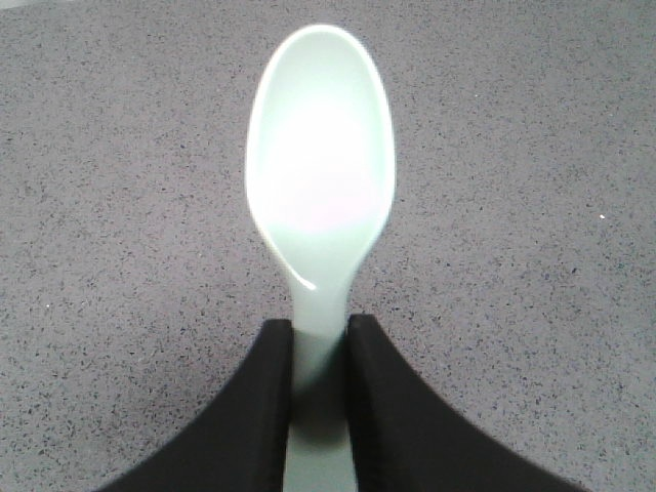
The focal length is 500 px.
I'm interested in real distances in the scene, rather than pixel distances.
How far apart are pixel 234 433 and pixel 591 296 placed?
424 millimetres

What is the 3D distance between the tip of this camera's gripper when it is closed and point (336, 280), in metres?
0.017

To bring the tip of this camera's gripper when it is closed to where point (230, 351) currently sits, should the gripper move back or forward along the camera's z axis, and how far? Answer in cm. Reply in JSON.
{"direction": "forward", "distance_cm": 25.7}

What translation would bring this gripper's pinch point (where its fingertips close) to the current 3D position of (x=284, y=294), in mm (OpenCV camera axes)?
(-25, 26, 282)

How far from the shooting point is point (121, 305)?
38.7 cm

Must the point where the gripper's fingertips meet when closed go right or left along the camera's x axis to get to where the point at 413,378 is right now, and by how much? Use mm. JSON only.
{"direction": "right", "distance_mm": 17}

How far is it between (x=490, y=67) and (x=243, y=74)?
0.255 meters

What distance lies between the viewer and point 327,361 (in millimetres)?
117

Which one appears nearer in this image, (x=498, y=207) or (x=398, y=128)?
(x=498, y=207)

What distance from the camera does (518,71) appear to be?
53.1 centimetres

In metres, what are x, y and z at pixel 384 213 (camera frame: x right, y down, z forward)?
(0.017, -0.003, 0.129)

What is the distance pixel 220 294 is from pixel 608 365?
0.305m

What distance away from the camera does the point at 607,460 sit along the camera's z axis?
365 mm

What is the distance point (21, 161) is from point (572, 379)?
0.480 m

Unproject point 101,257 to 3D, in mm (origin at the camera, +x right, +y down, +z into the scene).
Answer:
(-169, 27, 403)

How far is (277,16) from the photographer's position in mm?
540

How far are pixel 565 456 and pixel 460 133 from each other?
284mm

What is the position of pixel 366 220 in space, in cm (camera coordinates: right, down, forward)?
(1.3, -0.1, 12.9)

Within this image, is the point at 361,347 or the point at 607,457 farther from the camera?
the point at 607,457

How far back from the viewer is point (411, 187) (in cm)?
45.8

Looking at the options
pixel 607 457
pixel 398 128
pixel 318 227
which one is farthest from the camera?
pixel 398 128

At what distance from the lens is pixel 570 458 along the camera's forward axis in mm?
364

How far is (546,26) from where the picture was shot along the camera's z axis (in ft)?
1.856

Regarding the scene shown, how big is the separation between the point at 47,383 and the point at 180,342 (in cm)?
9.3

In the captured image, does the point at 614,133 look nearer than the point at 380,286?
No

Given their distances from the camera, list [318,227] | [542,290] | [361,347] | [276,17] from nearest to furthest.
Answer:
[361,347] < [318,227] < [542,290] < [276,17]

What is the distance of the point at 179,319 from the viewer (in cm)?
38.6
